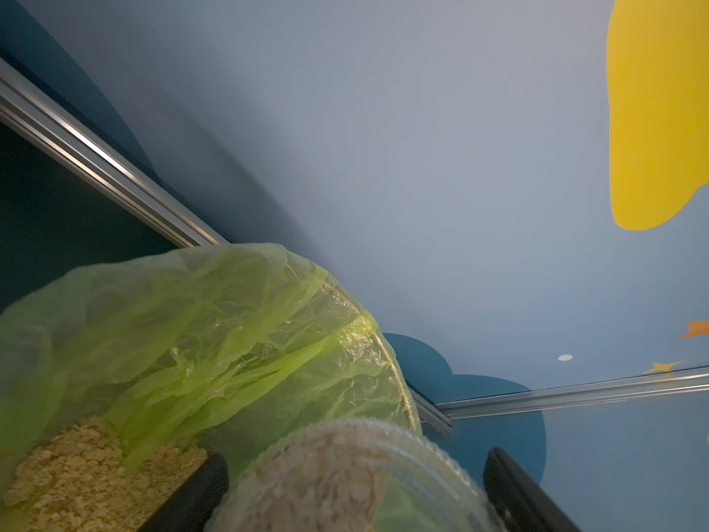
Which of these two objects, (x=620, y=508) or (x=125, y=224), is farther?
(x=620, y=508)

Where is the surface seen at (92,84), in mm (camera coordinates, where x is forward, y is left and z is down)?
(285, 242, -156)

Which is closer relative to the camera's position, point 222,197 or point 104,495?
point 104,495

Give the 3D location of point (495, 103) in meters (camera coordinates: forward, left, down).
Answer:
(0.252, -0.115, -0.123)

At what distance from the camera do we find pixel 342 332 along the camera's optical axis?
0.202 m

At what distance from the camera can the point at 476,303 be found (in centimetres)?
44.5

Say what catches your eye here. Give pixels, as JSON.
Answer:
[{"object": "jar", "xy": [346, 480]}]

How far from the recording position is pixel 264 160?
0.319 metres

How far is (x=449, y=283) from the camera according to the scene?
0.420 metres

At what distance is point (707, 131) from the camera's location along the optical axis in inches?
9.72

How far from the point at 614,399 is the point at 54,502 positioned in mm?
853

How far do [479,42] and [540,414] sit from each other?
0.710 m

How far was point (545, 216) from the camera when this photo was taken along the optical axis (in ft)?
1.056

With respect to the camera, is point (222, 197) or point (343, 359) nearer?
point (343, 359)

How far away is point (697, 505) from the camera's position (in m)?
0.473

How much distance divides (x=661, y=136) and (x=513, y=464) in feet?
1.028

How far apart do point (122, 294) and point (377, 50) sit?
0.233 meters

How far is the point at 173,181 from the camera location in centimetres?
35.2
